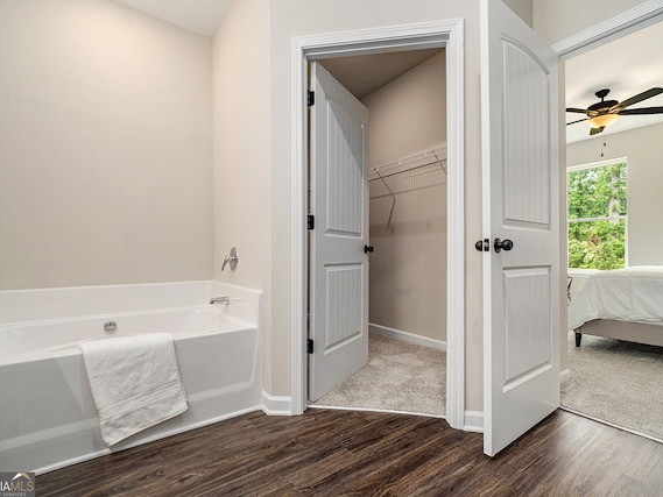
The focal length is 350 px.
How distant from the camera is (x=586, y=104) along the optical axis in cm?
447

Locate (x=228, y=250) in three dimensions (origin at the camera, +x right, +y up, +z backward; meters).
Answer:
(-0.77, -0.02, -2.60)

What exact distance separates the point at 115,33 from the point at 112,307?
6.44ft

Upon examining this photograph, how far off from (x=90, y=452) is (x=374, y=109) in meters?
3.82

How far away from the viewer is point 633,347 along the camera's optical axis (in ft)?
10.7

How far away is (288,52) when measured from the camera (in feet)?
6.48

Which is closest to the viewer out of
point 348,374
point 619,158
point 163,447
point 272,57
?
point 163,447

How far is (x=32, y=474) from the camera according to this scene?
4.53 feet

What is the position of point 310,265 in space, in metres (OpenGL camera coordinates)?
(-0.13, -0.11, -2.11)

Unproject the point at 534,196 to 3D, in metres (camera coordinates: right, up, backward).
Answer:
(1.07, 0.28, -1.81)

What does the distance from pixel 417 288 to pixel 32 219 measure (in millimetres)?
3031

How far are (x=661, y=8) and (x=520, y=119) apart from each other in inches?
29.6

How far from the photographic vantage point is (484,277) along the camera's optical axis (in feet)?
5.01

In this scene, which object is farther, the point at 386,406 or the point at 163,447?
the point at 386,406

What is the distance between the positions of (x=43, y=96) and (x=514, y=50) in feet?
9.14

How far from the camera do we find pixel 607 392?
2.20 metres

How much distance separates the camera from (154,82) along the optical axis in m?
2.63

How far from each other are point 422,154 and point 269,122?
1.79 meters

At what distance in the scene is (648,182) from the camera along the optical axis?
16.3 ft

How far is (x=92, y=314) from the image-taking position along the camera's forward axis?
2.35m

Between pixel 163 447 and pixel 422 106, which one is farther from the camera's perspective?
pixel 422 106

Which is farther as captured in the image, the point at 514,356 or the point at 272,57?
the point at 272,57

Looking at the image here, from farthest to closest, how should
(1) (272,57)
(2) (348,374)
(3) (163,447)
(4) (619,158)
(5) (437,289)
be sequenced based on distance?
1. (4) (619,158)
2. (5) (437,289)
3. (2) (348,374)
4. (1) (272,57)
5. (3) (163,447)
